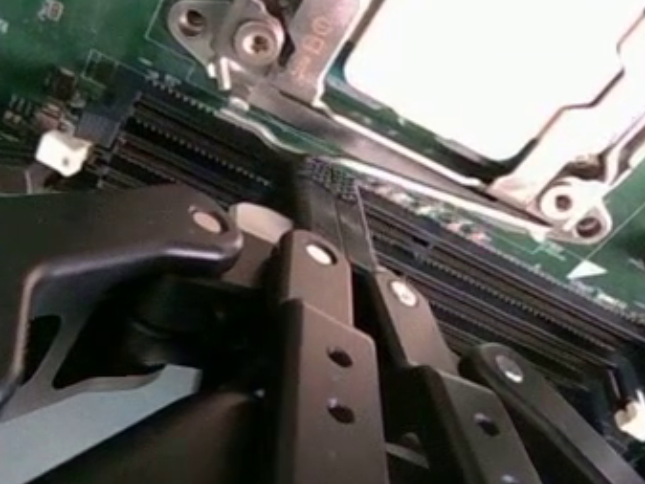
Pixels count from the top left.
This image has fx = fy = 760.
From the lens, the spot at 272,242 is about 5.0 in away.
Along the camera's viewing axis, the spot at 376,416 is 3.4 in out.
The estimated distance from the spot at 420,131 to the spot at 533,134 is 0.8 in.
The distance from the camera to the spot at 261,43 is 5.5 in.
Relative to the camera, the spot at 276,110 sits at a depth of 6.0 in.
